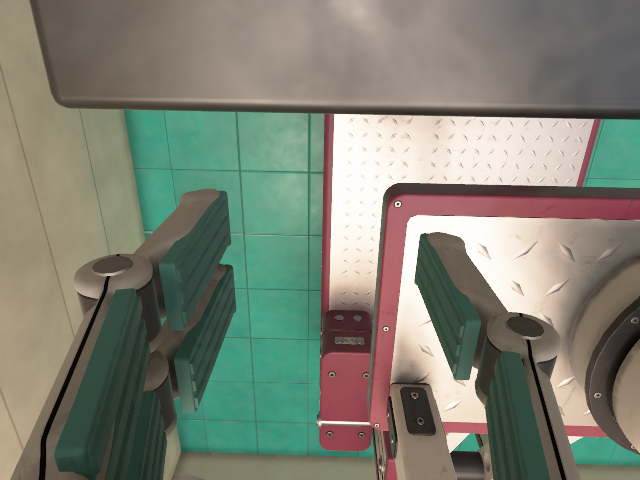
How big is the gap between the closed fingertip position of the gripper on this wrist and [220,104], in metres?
0.175

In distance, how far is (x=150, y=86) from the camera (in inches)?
10.34

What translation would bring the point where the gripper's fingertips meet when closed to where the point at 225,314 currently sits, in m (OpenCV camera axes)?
(-0.031, 0.011, 0.007)

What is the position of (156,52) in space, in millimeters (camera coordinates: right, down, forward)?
(-94, -107, 255)

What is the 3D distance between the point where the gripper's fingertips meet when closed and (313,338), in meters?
1.291

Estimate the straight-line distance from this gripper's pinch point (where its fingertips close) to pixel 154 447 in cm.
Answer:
6.2

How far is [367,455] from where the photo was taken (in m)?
1.606

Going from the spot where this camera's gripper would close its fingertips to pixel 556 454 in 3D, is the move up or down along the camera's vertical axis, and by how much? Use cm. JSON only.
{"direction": "down", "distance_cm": 2.1}

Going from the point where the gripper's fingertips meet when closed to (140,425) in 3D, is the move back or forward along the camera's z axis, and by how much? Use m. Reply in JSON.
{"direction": "back", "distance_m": 0.044}

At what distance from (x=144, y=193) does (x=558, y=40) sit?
112.6cm

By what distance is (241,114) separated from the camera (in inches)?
43.37

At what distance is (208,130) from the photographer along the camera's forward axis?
112.0 cm

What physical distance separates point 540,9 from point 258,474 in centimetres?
163.8

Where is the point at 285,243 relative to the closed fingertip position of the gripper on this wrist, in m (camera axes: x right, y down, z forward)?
(-0.098, -0.002, 1.118)

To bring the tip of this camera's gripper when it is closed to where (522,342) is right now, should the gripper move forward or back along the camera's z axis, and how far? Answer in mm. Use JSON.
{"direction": "back", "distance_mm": 41}

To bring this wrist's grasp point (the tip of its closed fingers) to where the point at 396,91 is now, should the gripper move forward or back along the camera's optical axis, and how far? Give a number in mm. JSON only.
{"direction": "forward", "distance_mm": 128}

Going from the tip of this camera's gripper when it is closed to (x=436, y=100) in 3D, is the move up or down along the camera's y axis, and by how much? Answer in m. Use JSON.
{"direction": "up", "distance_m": 0.094}

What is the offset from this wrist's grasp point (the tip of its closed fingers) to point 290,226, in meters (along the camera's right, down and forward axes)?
(-0.083, -0.049, 1.096)

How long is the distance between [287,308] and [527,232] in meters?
1.098

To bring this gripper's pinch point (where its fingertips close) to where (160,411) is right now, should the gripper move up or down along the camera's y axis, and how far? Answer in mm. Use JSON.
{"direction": "down", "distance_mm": 28}
